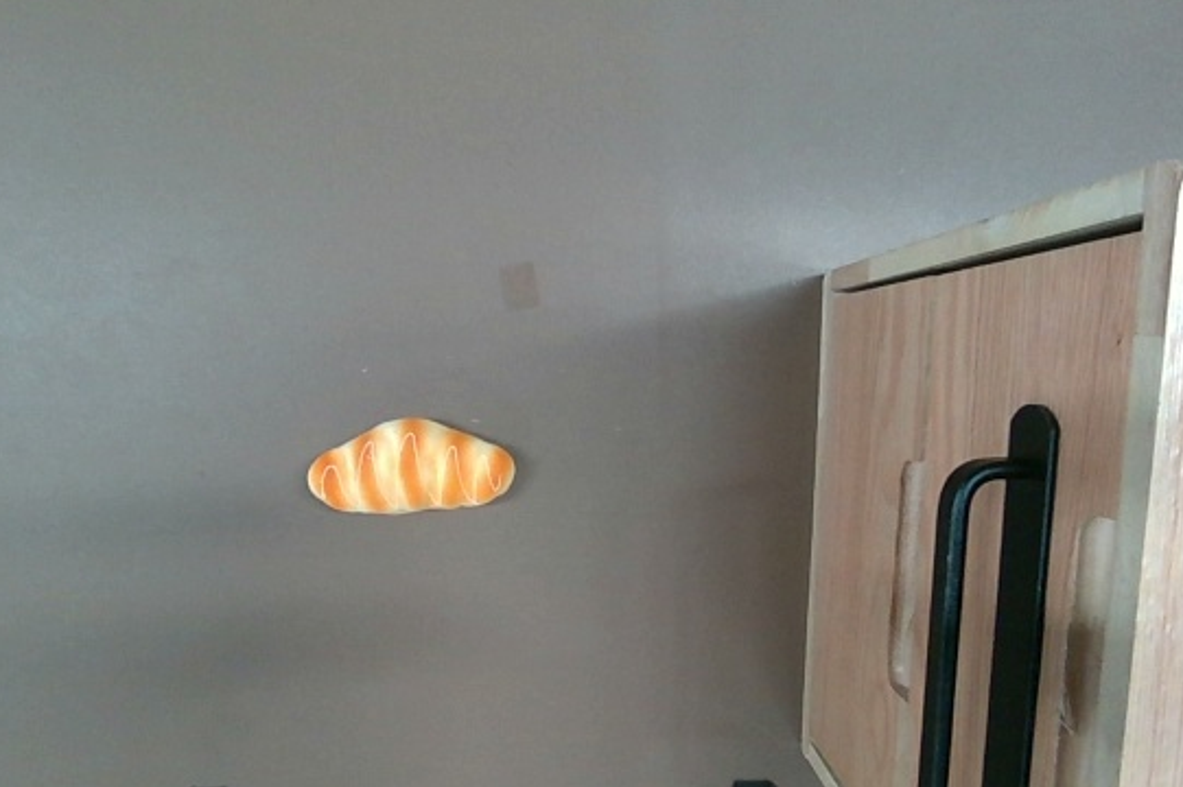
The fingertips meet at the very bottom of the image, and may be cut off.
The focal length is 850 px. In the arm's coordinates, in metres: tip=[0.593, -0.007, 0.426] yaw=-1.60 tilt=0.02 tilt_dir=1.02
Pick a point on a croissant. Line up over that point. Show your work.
Croissant: at (414, 468)
Spot straight below the gripper: (527, 464)
Error right in the picture ≈ -0.073 m
Error up in the picture ≈ 0.003 m
Picture right, in the arm's axes = (cos(yaw), sin(yaw)) = (cos(-1.60), sin(-1.60)) = (-0.029, -1.000)
Picture up, in the arm's axes = (-sin(yaw), cos(yaw)) = (1.000, -0.029)
Move = error right × picture right + error up × picture up = -0.073 × (-0.029, -1.000) + 0.003 × (1.000, -0.029) = (0.005, 0.073) m
Target = tip + move = (0.593, -0.007) + (0.005, 0.073) = (0.598, 0.066) m
Distance to move = √(0.005² + 0.073²) = 0.073 m
Lined up before moving (within 0.02 m)? 0.073 ≥ 0.02, so no
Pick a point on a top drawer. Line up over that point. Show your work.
Top drawer: at (886, 490)
Spot straight below the gripper: (527, 464)
Error right in the picture ≈ 0.199 m
Error up in the picture ≈ 0.001 m
Picture right, in the arm's axes = (cos(yaw), sin(yaw)) = (cos(-1.60), sin(-1.60)) = (-0.029, -1.000)
Picture up, in the arm's axes = (-sin(yaw), cos(yaw)) = (1.000, -0.029)
Move = error right × picture right + error up × picture up = 0.199 × (-0.029, -1.000) + 0.001 × (1.000, -0.029) = (-0.005, -0.199) m
Target = tip + move = (0.593, -0.007) + (-0.005, -0.199) = (0.588, -0.206) m
Distance to move = √((-0.005)² + (-0.199)²) = 0.199 m
Lined up before moving (within 0.02 m)? 0.199 ≥ 0.02, so no
